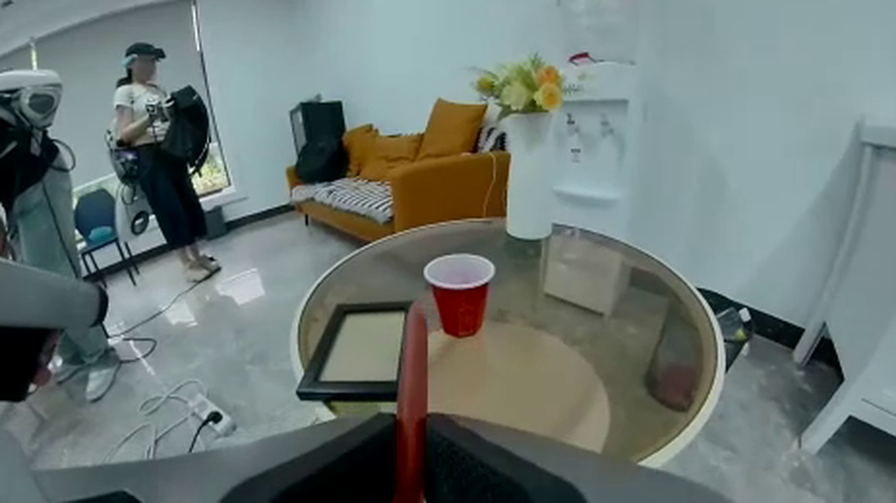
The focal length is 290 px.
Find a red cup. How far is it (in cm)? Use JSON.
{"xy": [461, 273], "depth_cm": 32.1}
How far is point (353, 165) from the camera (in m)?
2.17
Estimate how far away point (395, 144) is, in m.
1.75
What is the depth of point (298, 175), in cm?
210.2
